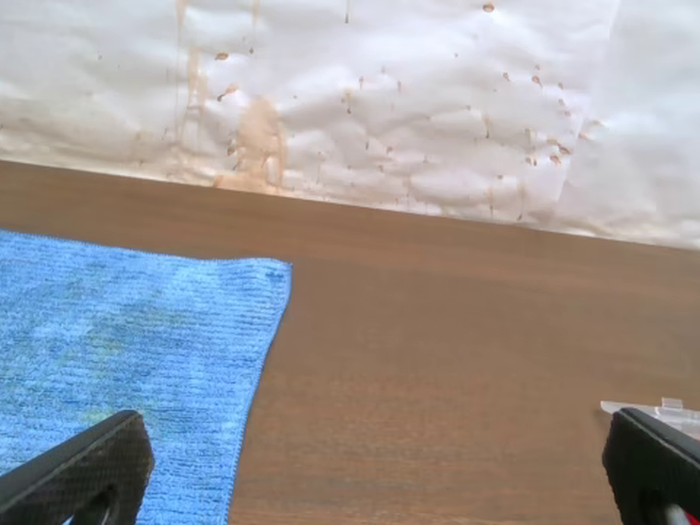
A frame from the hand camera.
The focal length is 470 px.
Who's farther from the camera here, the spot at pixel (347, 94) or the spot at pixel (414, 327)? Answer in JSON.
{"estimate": "spot at pixel (347, 94)"}
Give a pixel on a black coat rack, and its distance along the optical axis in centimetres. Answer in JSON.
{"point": null, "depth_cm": null}
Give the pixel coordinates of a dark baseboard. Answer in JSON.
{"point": null}
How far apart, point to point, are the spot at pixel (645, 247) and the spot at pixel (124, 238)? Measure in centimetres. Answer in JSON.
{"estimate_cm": 63.9}
